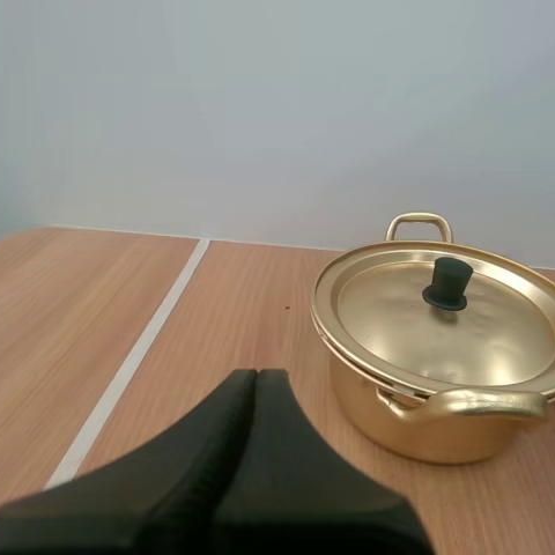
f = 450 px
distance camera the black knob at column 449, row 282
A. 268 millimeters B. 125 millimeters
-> A
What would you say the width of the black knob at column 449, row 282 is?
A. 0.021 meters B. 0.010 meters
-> A
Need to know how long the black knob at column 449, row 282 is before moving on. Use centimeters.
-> 3.2 centimeters.
